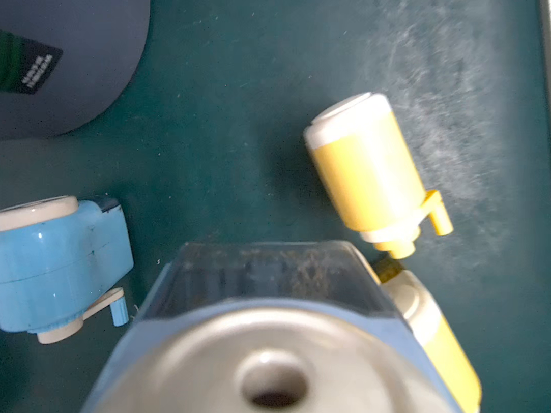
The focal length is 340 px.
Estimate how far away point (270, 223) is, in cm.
26.3
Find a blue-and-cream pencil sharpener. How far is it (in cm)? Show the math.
Pixel: (55, 249)
Edges: (44, 200), (73, 334)
Size in the image = √((73 − 44)² + (334 − 200)²) = 137 px
True size ≈ 8.1 cm
Distance from the camera = focal length × true size ÷ size in the image = 340 × 8.1 ÷ 137 = 20.1 cm
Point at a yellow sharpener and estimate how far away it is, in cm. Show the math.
Pixel: (353, 137)
Edges: (334, 105), (414, 250)
Size in the image = √((414 − 334)² + (250 − 105)²) = 166 px
True size ≈ 8.8 cm
Distance from the camera = focal length × true size ÷ size in the image = 340 × 8.8 ÷ 166 = 18.0 cm
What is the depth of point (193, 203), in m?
0.27
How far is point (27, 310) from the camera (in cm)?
19.3
